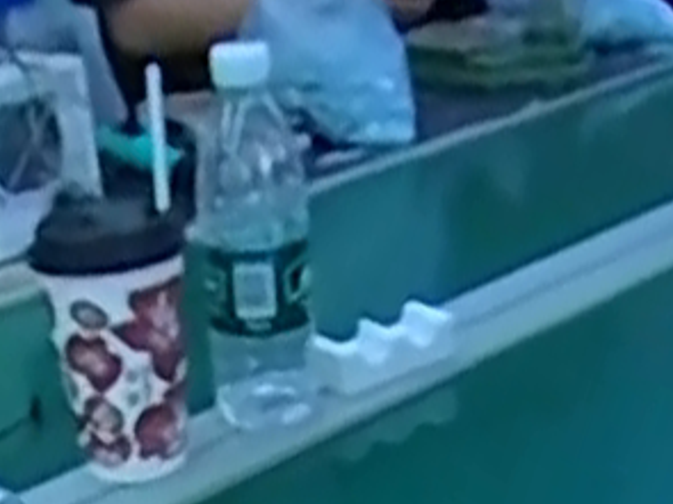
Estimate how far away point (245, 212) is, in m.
0.917
